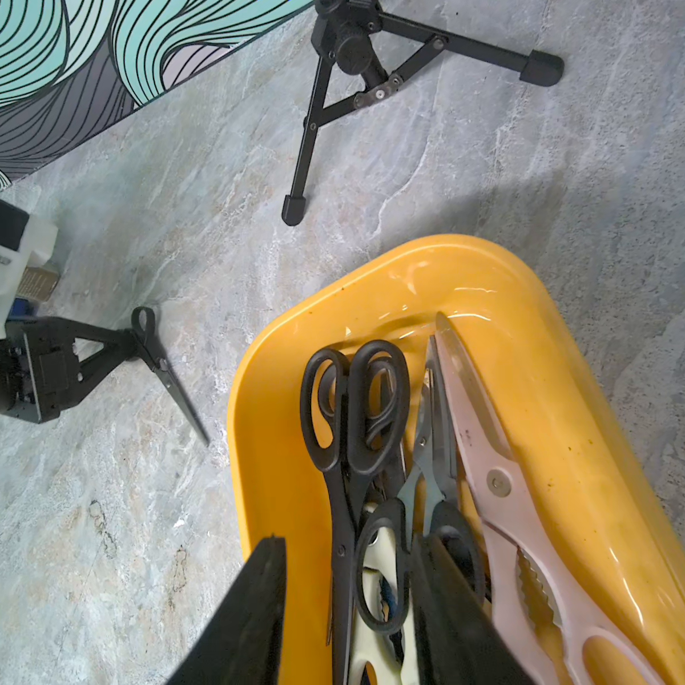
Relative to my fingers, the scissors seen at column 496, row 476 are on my right.
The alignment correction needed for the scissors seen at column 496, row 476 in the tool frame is 72 millimetres right and 46 millimetres down.
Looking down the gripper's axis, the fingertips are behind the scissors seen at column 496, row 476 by 72 millimetres.
